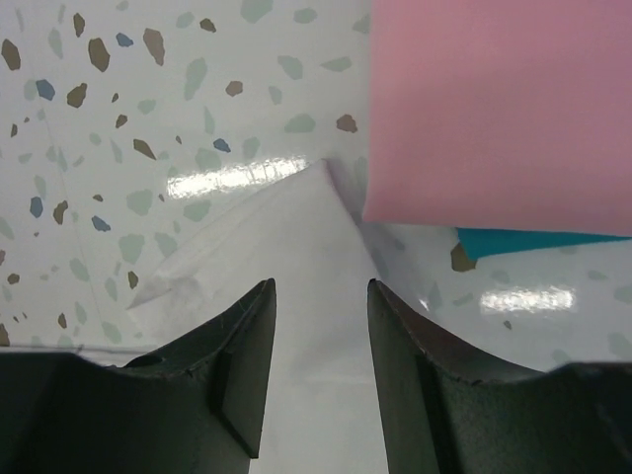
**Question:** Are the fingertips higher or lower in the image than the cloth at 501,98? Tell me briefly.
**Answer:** The fingertips are lower in the image.

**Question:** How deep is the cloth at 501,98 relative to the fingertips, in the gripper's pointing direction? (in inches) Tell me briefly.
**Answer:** Estimated 1.8 in.

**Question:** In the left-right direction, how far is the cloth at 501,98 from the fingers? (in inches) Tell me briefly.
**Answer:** For the cloth at 501,98: 2.6 in right.

